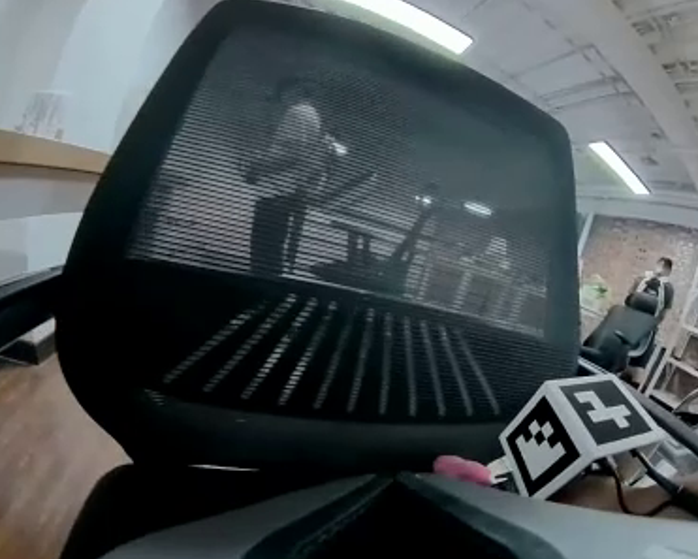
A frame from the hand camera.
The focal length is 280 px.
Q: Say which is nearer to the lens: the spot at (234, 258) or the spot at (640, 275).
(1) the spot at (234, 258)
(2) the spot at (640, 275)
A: (1)
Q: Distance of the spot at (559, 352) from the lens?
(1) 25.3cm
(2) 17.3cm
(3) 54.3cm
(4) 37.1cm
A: (1)
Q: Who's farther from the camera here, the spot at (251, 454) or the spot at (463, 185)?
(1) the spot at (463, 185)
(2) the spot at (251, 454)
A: (1)
